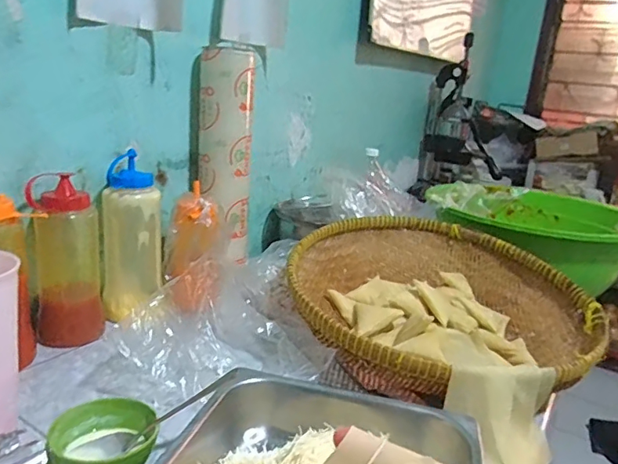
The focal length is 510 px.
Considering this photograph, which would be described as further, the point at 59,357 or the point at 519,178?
the point at 519,178

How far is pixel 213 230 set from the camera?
2.563 ft

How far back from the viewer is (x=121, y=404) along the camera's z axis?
1.608 feet

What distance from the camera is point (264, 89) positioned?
3.350 ft

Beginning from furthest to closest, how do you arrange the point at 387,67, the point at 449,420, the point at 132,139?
the point at 387,67 → the point at 132,139 → the point at 449,420

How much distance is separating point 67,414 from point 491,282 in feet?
2.281

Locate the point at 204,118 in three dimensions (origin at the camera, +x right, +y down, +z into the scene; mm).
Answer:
(-174, -187, 837)

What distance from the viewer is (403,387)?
0.608 meters

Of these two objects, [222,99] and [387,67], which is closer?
[222,99]

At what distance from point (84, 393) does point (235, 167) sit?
1.397 ft

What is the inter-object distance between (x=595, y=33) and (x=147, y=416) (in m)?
2.711

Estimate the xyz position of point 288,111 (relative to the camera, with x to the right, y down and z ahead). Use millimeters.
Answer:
(-45, -267, 1122)

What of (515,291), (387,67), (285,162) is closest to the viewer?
(515,291)

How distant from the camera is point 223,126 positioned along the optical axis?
0.836 m

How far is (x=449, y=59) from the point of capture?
5.900ft

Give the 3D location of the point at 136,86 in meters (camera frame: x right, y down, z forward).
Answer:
(-0.259, -0.218, 0.760)

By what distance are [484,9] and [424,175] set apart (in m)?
0.925

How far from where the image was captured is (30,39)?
0.613 m

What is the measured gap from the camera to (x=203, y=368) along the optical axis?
623 millimetres

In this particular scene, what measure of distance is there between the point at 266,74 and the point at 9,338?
2.379 feet

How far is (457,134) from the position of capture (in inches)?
73.79

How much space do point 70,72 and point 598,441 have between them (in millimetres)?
2011

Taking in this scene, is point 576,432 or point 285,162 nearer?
point 285,162
